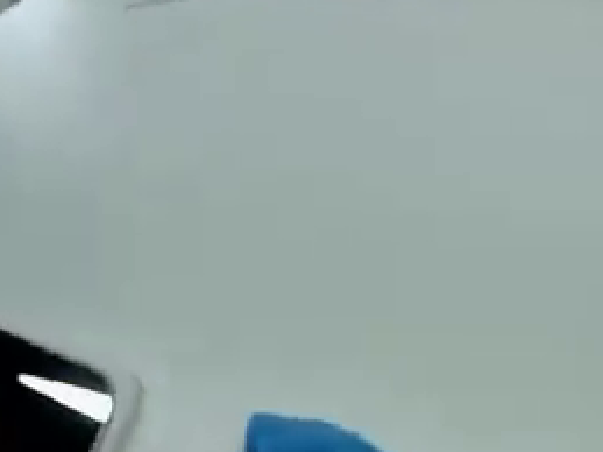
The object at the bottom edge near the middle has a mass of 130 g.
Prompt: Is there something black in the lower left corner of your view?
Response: Yes, there is a black area in the lower left corner.

Prompt: What is the depth value of the surface at (562, 266) (inches)? Reply in plain English.
Response: About 6.5 in from the camera.

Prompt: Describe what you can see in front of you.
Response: Most of the view is a plain, pale grey surface. A black shape with a light rounded border and a bright white patch sits in the lower left corner, and part of a blue object pokes in at the bottom edge.

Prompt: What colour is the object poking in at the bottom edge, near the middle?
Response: Bright blue.

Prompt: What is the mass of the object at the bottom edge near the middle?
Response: 130 g.

